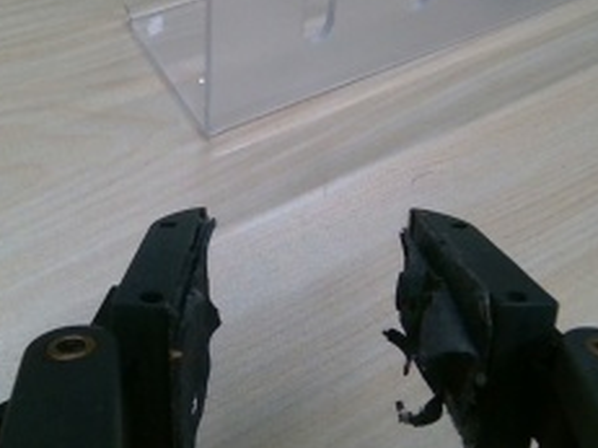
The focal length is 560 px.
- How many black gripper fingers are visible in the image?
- Two gripper fingers.
- What's the depth of pixel (x=161, y=387) in this frame (centimetres)? Format: JSON
- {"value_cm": 7.5}
- How far is pixel (x=550, y=213) from the rack at pixel (x=283, y=24) (centimetres)? Format: JSON
- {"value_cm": 10.4}
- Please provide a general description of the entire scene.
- Black gripper fingers with torn, worn inner surfaces extend into view from the bottom of the image. Beyond them, a transparent, angular object with slot-like openings rests on a pale, grained surface. The space between the fingers is empty.
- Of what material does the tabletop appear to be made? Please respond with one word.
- Wood
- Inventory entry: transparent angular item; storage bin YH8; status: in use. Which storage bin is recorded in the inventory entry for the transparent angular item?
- Storage bin YH8.
